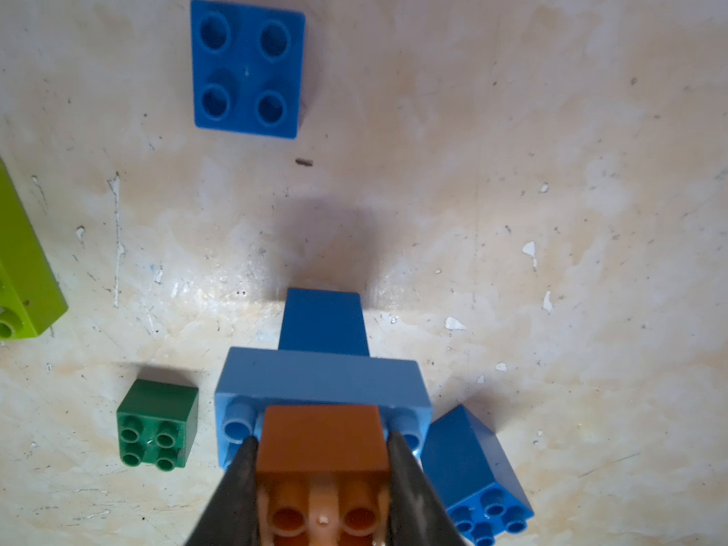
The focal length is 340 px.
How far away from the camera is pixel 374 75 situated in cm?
11.6

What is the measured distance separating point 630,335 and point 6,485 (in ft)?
1.155

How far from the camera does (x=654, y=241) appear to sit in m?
0.157

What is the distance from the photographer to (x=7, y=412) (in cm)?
16.1

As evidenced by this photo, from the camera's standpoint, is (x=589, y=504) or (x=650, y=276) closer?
(x=650, y=276)

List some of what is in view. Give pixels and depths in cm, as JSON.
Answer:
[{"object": "light blue oblong brick", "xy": [320, 375], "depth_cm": 10.6}, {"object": "dark green square brick", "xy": [157, 422], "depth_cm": 14.9}, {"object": "orange-brown brick", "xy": [320, 520], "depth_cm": 8.1}, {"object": "base blue brick", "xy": [323, 319], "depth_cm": 13.5}]

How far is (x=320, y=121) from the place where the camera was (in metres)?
0.120

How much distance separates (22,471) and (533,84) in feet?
1.036

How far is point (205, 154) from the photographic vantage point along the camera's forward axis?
0.390ft

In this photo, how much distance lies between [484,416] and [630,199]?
11.5cm

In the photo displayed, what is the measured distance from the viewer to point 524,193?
5.54 inches

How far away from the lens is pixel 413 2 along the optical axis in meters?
0.108

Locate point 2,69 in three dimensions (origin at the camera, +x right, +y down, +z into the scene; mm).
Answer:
(-123, -65, 98)

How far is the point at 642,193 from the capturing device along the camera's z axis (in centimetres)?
14.7

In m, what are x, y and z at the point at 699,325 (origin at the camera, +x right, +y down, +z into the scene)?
(0.152, 0.022, 0.180)

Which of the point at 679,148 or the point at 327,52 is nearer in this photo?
the point at 327,52

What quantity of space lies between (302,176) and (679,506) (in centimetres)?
29.5

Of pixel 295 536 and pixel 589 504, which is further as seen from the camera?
pixel 589 504
